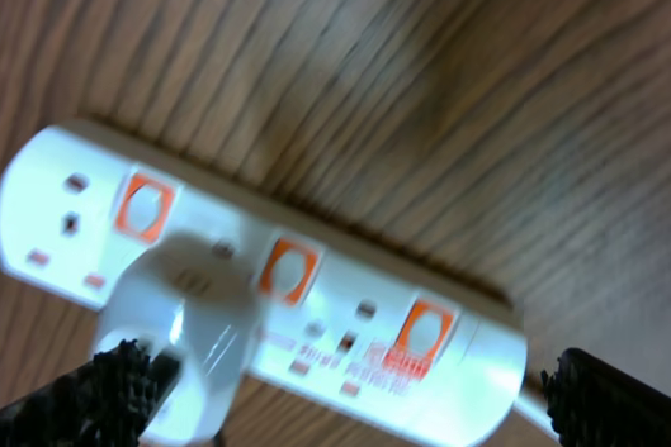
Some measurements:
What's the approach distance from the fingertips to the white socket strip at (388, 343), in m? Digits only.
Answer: 0.048
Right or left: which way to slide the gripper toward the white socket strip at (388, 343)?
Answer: right
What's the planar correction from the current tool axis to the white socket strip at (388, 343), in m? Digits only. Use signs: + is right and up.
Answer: [0.011, -0.035]
